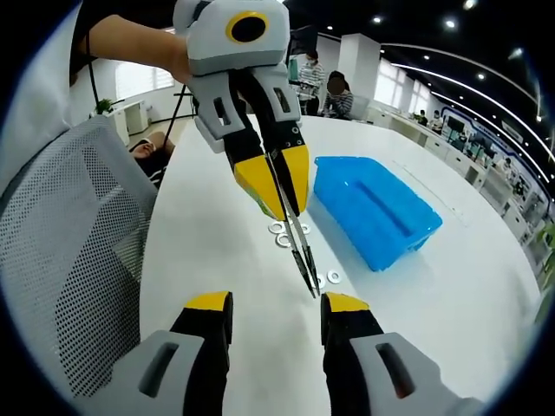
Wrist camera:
Question: Depth of pixel (354, 74) from the viewer?
Answer: 2959 mm.

Question: How far is pixel (388, 122) from me, looking through this camera?
Answer: 2372 mm.

Question: Say the depth of pixel (136, 122).
Answer: 2619 mm.

